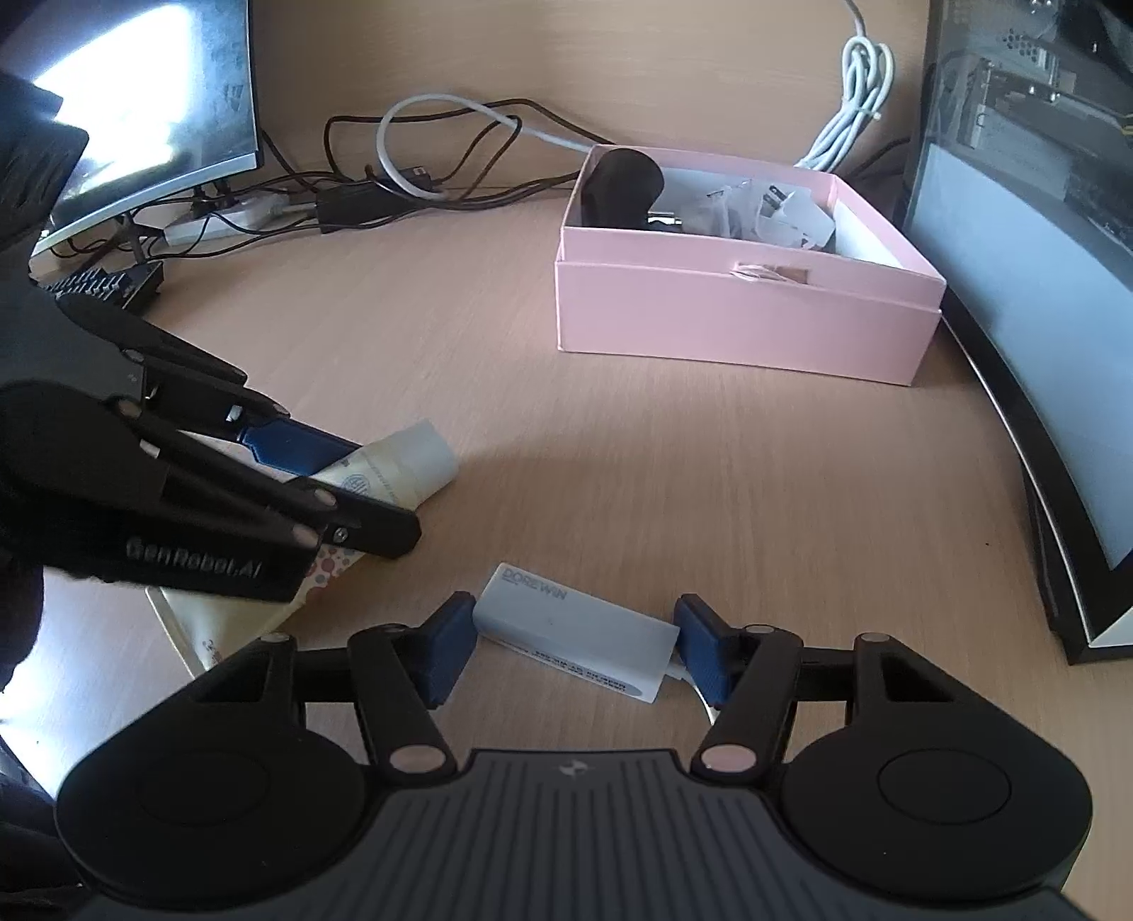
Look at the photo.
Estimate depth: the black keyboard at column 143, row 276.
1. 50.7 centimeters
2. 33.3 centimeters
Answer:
2.
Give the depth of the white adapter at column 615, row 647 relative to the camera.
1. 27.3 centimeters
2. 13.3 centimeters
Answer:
2.
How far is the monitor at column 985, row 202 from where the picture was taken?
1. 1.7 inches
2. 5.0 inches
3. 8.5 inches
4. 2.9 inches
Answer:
3.
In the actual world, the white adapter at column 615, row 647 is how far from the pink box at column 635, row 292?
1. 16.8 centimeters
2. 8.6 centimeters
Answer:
1.
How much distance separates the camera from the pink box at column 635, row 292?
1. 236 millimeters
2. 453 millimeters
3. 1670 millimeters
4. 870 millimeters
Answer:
1.
